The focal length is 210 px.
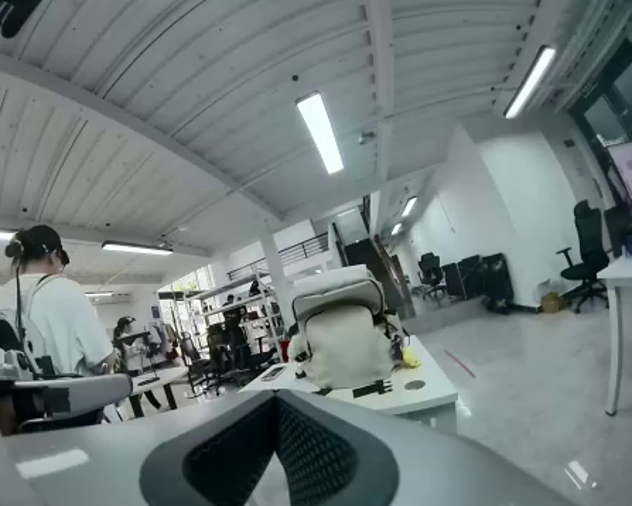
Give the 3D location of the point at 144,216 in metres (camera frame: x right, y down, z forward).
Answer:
(-2.372, -0.598, 2.449)

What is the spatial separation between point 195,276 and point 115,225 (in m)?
2.291

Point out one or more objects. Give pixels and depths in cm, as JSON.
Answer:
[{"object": "backpack", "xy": [340, 330], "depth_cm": 65.1}]

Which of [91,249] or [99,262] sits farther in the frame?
[99,262]

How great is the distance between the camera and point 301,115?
1.601 meters

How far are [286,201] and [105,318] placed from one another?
16.022ft

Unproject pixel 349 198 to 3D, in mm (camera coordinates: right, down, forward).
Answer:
(615, -981, 3885)

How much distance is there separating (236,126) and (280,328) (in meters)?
3.211

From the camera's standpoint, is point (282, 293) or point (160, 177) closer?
point (160, 177)

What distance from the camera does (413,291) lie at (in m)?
5.276

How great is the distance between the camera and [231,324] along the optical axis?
321.4 cm

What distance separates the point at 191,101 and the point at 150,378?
2485 mm

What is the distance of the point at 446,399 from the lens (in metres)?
0.392

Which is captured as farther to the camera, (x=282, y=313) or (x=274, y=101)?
(x=282, y=313)

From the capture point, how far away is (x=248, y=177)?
273.8 cm

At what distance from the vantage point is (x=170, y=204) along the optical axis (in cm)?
250.4

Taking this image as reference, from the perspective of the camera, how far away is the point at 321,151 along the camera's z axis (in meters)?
2.133

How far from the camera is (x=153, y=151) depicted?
1669 mm
